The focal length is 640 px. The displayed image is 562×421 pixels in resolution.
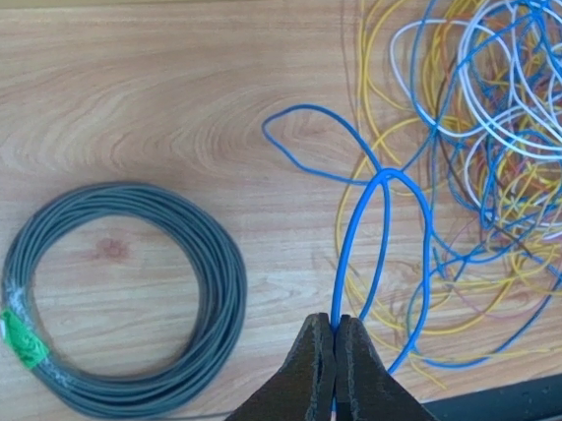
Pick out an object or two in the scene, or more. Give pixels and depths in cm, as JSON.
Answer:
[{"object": "coil", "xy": [124, 300], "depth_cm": 34.1}]

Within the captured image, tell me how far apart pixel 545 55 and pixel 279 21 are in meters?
0.17

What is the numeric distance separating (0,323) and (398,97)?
0.25 meters

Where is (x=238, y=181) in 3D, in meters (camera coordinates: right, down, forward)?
(-0.022, -0.015, 0.358)

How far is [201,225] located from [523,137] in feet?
0.66

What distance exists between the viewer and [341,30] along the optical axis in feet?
1.23

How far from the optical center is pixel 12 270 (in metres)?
0.32

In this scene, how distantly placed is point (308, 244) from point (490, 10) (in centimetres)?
18.0

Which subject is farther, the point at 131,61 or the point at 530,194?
the point at 530,194

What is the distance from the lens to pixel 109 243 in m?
0.34

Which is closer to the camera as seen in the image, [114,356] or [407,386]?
[114,356]

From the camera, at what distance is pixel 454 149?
39.0 cm

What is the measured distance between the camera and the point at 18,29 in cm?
32.9

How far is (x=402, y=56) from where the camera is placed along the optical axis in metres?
0.39

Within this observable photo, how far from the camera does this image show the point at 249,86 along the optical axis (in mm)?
360

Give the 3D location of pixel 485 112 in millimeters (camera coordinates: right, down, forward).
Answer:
(117, -56, 360)

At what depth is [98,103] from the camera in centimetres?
33.9

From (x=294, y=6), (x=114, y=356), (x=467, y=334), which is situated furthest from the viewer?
(x=467, y=334)
